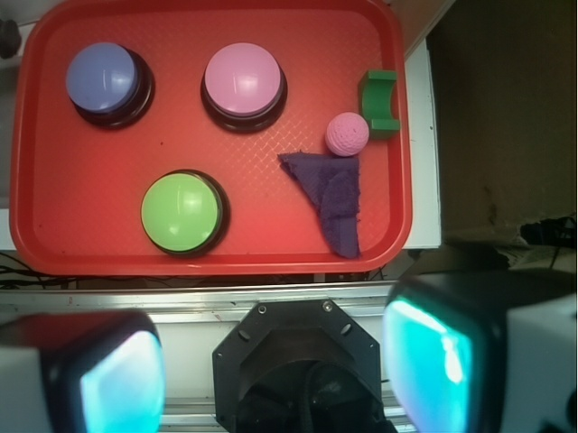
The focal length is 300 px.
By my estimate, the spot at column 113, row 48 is 0.286 meters from the camera.
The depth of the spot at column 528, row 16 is 0.241 meters.
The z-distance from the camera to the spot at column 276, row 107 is 0.294 meters.
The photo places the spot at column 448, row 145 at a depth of 0.322 meters.
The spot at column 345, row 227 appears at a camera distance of 0.294 meters.
